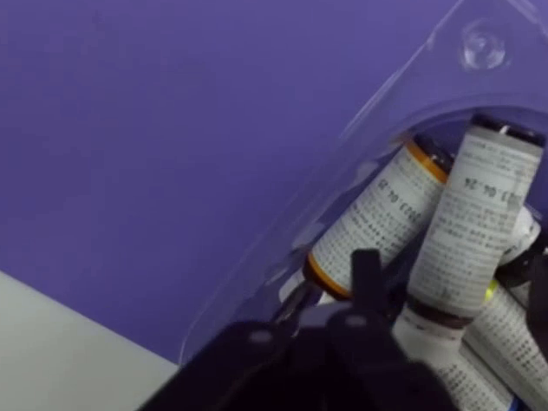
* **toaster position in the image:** Toaster not visible.
* **farther-by the surface at <407, 224> vs the surface at <307, 354>:** 8.7 cm.
* **distance from the surface at <22, 283> to the surface at <114, 237>:** 4.7 cm.
* **bottle pixel:** <474, 218>
